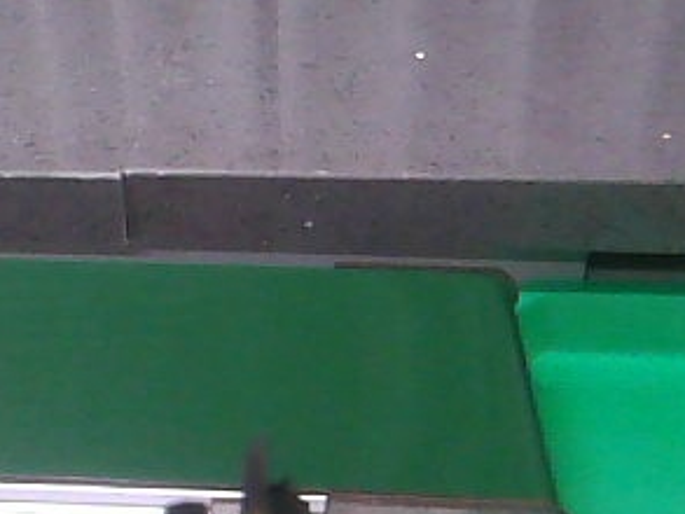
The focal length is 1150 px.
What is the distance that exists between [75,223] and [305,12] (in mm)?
277

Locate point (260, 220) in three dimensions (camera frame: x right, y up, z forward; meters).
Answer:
(-0.040, 0.018, 0.559)

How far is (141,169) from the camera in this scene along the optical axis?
1.806ft

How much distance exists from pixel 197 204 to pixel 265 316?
9.6 cm

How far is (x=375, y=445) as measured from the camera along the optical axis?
1.358 feet

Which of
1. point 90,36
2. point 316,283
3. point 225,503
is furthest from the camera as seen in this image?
point 90,36

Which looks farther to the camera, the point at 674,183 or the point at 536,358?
the point at 536,358

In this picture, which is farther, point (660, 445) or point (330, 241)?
point (330, 241)

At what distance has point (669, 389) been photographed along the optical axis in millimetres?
565

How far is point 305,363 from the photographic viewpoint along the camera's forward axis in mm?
455

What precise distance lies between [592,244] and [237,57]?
249 millimetres

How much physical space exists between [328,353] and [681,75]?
0.312 metres

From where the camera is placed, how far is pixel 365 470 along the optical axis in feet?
1.317

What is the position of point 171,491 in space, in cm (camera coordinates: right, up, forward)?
(-5.8, -8.1, 39.1)

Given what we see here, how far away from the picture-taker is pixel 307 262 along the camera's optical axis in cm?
57.1

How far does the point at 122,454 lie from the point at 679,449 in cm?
25.6

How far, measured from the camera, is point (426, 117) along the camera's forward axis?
60.8 cm

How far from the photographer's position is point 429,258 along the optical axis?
56.7 cm

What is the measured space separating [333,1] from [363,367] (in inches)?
15.66

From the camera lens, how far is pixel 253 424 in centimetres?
42.2

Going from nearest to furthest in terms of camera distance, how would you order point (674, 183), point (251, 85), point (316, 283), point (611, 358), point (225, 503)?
point (225, 503) < point (316, 283) < point (674, 183) < point (611, 358) < point (251, 85)

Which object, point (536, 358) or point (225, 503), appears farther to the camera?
point (536, 358)

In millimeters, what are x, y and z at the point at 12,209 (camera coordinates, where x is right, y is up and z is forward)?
(-162, 24, 552)
